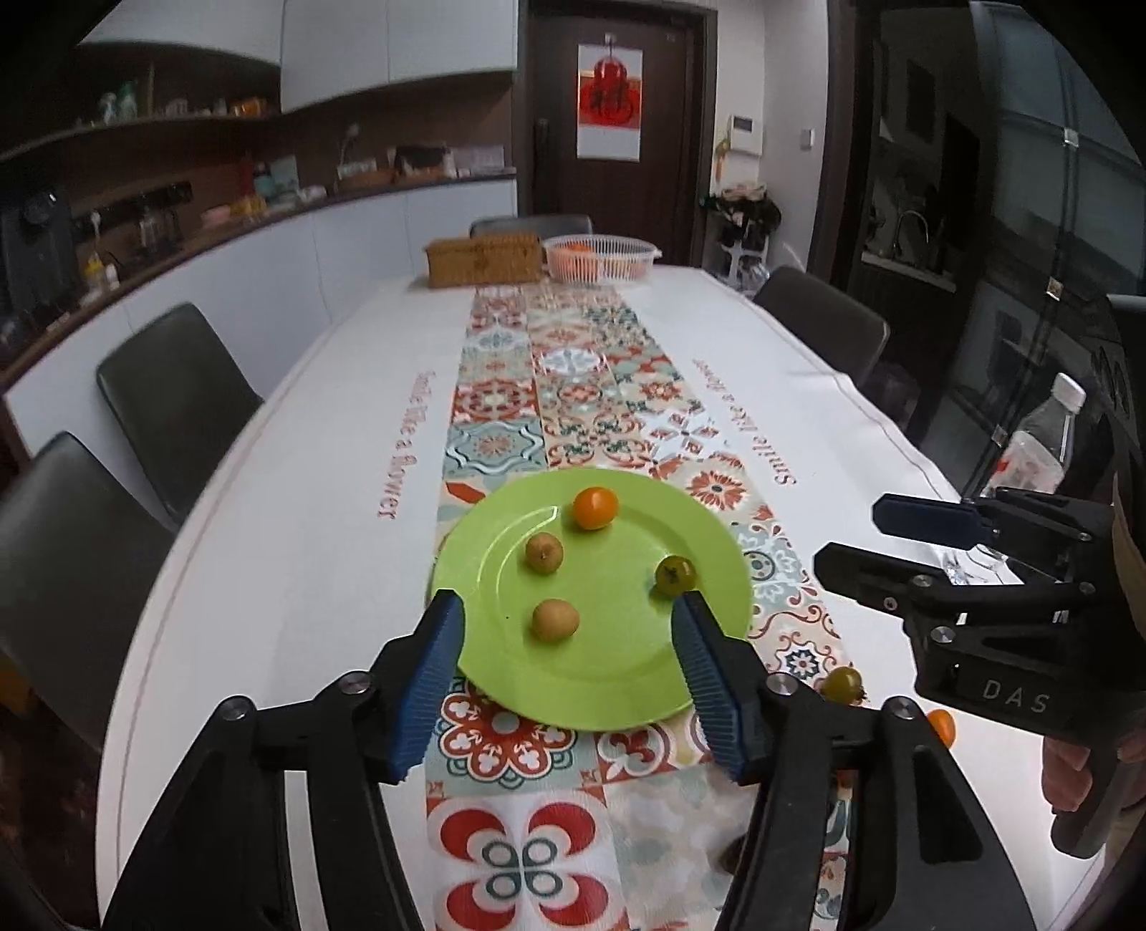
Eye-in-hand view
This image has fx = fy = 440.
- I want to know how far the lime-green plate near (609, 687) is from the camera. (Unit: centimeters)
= 23.7
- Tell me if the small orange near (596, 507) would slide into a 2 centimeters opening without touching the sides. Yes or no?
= no
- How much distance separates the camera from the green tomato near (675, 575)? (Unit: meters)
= 0.280
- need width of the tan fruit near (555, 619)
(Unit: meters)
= 0.029
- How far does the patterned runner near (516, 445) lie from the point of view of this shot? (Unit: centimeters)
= 43.6
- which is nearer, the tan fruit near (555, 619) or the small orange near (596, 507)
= tan fruit
